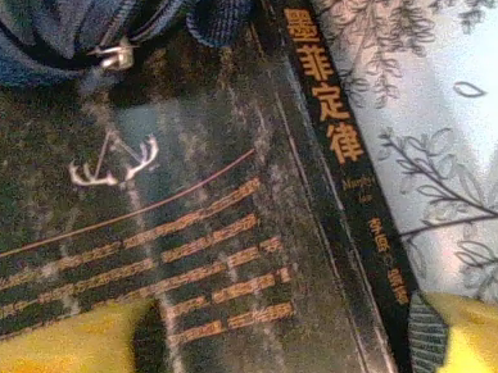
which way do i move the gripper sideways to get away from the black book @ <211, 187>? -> right
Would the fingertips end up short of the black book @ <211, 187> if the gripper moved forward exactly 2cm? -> Yes
